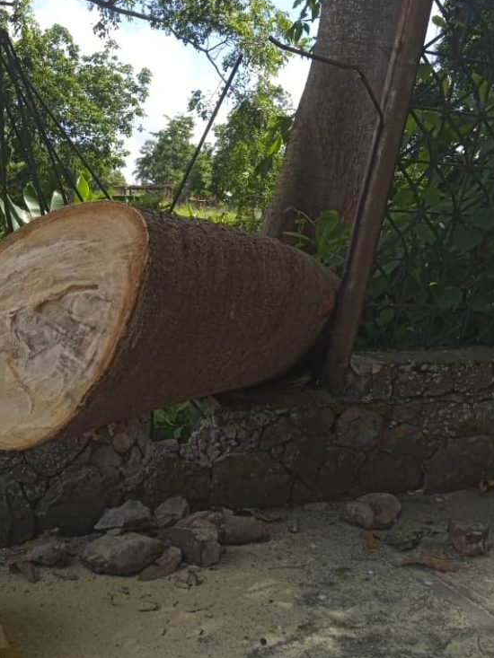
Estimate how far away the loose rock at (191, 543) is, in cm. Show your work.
Opposite edges: (159, 536), (218, 536)
True span ≈ 18.6 cm
Apparent span = 218 - 159 = 59 px
Focal length ≈ 730 px
Distance = focal length × true span / apparent span = 730 × 18.6 / 59 = 230.1 cm
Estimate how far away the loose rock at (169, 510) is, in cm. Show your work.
Opposite edges: (154, 519), (188, 502)
True span ≈ 13.2 cm
Apparent span = √((188 - 154)² + (519 - 502)²) = 38 px
Distance = focal length × true span / apparent span = 730 × 13.2 / 38 = 253.6 cm
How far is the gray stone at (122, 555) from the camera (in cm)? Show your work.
Opposite edges: (80, 554), (162, 554)
True span ≈ 25.1 cm
Apparent span = 162 - 80 = 82 px
Distance = focal length × true span / apparent span = 730 × 25.1 / 82 = 223.5 cm
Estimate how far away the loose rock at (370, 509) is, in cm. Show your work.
Opposite edges: (340, 511), (401, 511)
True span ≈ 21.9 cm
Apparent span = 401 - 340 = 61 px
Distance = focal length × true span / apparent span = 730 × 21.9 / 61 = 262.1 cm
